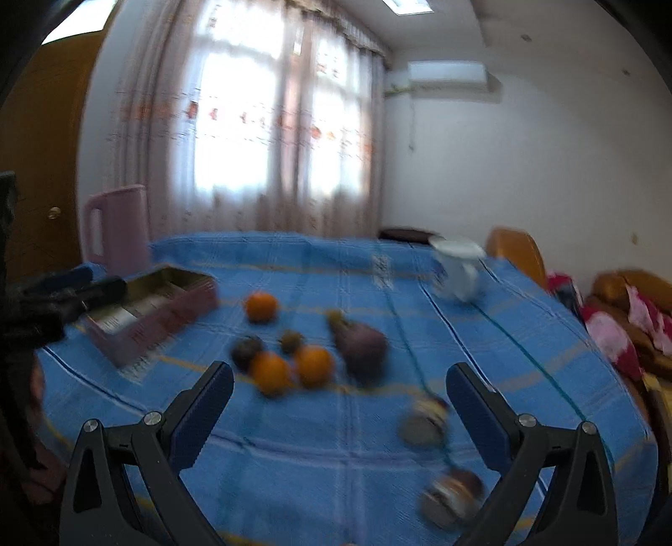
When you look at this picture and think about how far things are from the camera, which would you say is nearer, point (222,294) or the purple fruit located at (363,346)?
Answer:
The purple fruit located at (363,346) is nearer.
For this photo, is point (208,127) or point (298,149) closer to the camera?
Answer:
The nearer one is point (208,127).
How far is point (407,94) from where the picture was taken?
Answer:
Somewhere near 2.09m.
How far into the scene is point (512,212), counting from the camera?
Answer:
It's roughly 1.93m from the lens.
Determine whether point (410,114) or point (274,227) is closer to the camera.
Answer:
Pretty sure it's point (274,227).
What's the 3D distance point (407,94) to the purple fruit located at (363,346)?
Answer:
Estimated: 2.91m.
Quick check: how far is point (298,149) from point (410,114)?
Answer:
Approximately 1.48m.
